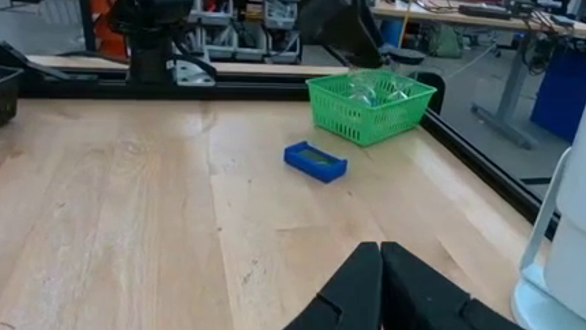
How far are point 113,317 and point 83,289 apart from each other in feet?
0.12

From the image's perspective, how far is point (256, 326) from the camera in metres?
0.29

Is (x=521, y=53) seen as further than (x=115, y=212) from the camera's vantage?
Yes

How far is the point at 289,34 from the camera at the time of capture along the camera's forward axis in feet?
7.42

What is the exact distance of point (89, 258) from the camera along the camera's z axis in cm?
33.6

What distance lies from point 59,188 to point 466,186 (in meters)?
0.41

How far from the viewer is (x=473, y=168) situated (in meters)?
0.51

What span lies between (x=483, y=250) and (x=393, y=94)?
28.0 cm

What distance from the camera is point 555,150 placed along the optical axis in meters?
2.61

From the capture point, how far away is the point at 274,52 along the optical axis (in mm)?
2271

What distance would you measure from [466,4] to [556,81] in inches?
32.10

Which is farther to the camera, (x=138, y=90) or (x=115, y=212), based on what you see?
(x=138, y=90)

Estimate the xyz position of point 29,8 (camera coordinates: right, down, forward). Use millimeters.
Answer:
(-2112, -1252, 3859)

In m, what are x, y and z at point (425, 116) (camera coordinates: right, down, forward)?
(0.188, -0.068, 0.619)

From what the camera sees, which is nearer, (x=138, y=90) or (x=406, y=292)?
(x=406, y=292)

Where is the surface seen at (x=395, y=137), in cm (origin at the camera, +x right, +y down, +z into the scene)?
(13.8, -3.7, 58.7)

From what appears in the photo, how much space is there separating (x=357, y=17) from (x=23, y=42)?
3.21 metres

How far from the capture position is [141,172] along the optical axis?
17.72 inches

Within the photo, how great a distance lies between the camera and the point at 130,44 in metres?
0.60

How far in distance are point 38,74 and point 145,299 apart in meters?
0.40

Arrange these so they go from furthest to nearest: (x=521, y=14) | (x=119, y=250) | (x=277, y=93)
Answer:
(x=521, y=14), (x=277, y=93), (x=119, y=250)

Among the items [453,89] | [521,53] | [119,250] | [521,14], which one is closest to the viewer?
[119,250]

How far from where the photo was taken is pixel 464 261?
0.36 meters
